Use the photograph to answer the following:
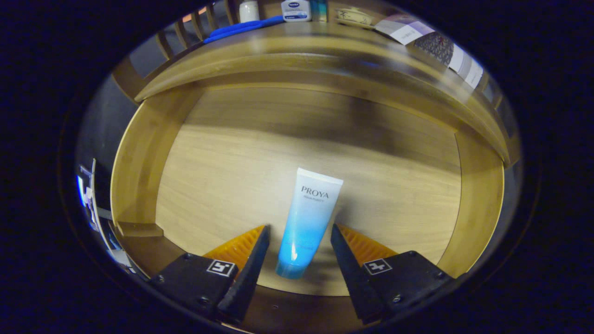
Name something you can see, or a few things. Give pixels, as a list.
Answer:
- open drawer (139, 153)
- countertop (297, 51)
- white bottle (249, 10)
- round pale dish (353, 17)
- patterned flat pack (434, 44)
- tube (308, 222)

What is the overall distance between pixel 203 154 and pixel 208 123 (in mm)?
60

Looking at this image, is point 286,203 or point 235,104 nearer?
point 286,203

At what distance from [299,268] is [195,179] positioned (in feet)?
0.566

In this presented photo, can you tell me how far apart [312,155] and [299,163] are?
17 millimetres

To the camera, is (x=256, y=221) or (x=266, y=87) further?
(x=266, y=87)

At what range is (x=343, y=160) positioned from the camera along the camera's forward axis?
0.161m

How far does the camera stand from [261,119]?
18.0 cm

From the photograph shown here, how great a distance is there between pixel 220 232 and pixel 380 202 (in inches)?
7.40

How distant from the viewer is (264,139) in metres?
0.172

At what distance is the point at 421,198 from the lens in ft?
0.462

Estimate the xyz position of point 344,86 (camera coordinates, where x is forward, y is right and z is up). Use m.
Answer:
(0.168, 0.058, 0.128)

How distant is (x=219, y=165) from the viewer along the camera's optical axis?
16.5 cm

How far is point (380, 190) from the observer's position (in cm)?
14.8

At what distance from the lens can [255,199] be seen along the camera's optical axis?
154mm

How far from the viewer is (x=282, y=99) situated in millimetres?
188

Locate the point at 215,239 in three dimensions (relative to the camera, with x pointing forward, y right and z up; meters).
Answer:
(0.139, -0.105, -0.098)

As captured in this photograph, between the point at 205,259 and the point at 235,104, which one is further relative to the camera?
the point at 235,104
